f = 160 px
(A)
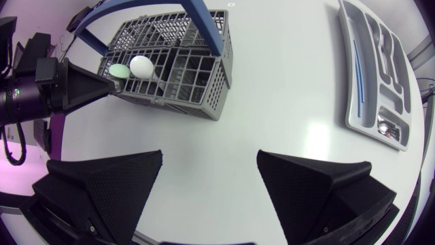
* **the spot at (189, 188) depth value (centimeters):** 26.6
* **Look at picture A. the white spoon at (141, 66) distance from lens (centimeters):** 17.0
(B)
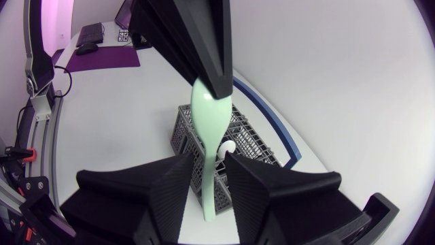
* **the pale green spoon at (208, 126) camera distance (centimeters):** 7.8
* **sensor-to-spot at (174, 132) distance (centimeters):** 34.8
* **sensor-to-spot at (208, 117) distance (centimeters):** 7.7
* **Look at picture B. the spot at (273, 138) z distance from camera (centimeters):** 55.3
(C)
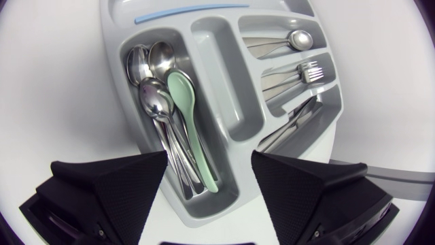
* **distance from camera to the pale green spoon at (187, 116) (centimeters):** 14.3
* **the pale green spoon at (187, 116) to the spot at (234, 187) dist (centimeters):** 8.8
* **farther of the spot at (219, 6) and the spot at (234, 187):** spot at (219, 6)
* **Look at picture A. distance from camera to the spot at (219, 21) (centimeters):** 18.5
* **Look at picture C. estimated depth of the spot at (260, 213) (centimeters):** 21.5
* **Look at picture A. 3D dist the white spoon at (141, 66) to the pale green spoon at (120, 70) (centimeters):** 4.6
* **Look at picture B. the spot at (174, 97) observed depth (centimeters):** 52.0
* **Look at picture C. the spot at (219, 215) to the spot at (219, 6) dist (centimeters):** 26.2
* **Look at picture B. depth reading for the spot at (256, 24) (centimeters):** 74.3
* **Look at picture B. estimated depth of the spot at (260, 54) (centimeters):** 77.3
